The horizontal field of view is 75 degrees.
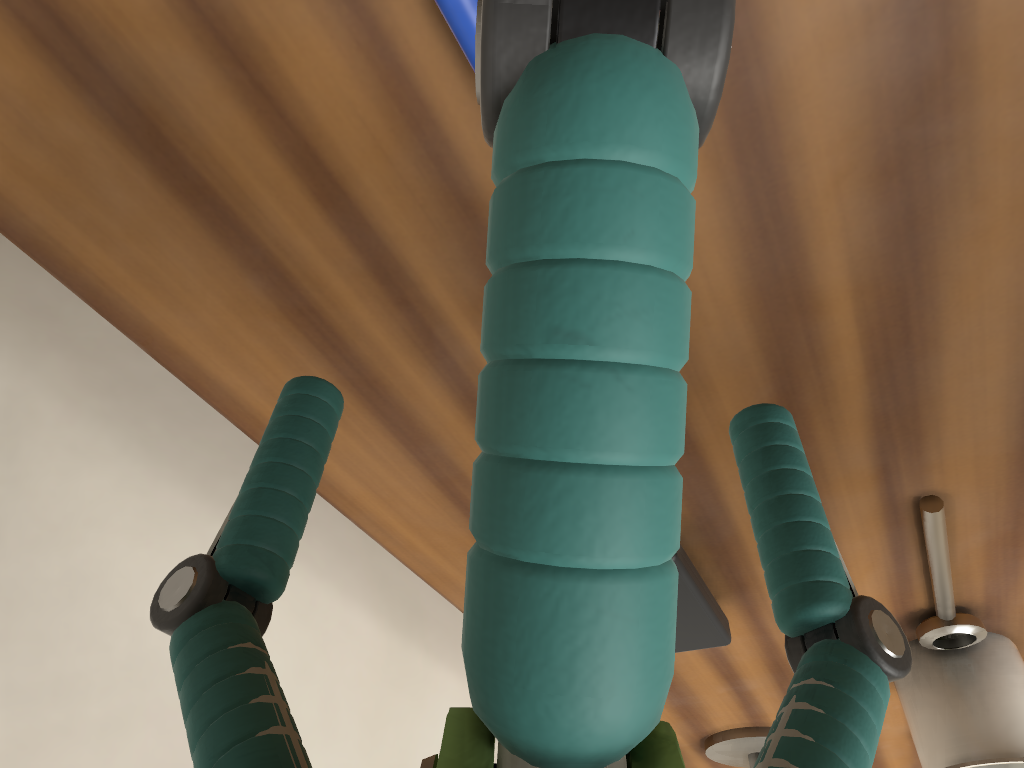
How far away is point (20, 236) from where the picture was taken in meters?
0.236

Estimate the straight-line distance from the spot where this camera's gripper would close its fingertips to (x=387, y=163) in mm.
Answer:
105

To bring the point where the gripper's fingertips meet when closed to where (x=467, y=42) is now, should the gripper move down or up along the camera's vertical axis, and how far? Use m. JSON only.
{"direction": "up", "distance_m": 0.072}

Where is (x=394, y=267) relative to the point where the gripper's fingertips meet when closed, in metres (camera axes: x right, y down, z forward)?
(-0.048, -0.026, 0.107)

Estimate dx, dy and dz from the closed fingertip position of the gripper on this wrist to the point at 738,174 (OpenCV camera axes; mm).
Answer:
(63, -49, 74)

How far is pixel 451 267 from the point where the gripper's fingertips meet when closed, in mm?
112

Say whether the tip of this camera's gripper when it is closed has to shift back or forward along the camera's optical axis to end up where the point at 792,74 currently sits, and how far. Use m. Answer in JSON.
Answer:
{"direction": "forward", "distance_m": 0.053}

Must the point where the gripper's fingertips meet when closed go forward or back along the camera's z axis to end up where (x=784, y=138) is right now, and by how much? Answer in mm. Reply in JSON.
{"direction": "forward", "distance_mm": 66}

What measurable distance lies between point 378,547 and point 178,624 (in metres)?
0.537

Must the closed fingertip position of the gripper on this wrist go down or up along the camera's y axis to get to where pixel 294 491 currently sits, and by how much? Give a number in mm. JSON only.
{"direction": "down", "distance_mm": 36}

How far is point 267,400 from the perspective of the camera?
0.292m

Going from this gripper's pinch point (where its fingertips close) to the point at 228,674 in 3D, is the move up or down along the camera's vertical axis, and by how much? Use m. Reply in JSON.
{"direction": "down", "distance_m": 0.059}

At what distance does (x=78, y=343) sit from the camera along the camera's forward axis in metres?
0.417

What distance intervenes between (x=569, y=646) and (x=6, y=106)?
0.246m

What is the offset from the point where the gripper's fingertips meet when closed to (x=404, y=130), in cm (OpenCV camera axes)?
(-3.9, -6.1, 7.0)

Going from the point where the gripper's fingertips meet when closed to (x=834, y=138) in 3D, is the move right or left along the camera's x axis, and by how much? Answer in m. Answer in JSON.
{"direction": "right", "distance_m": 0.088}

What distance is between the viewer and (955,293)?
0.232 metres

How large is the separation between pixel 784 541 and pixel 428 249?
153mm

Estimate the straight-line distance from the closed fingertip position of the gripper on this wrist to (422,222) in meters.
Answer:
0.107

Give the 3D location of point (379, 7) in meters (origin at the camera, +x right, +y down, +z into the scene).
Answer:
(-0.035, -0.099, 0.176)
